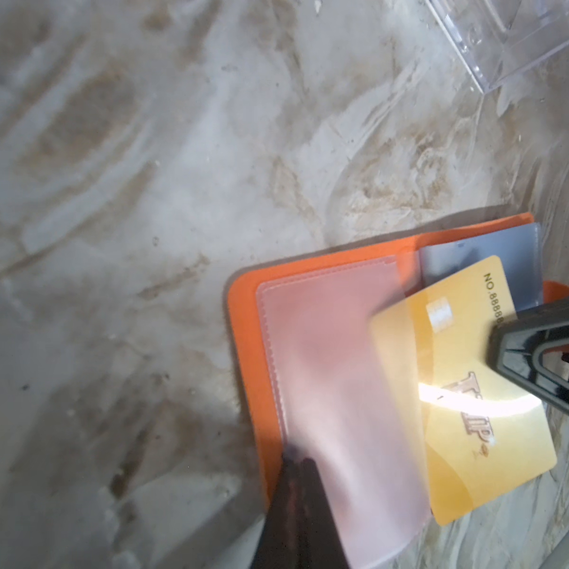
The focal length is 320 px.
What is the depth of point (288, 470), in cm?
8.8
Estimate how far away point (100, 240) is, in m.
0.071
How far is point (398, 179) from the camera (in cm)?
11.5
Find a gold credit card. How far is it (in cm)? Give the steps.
Position in the image: (475, 423)
Edge pixels: (432, 285), (501, 494)
Span in pixels = √((501 − 432)² + (494 − 285)²) = 220 px
Physical span ≈ 8.3 cm
Distance = focal length × physical span / span in pixels = 320 × 8.3 / 220 = 12.1 cm
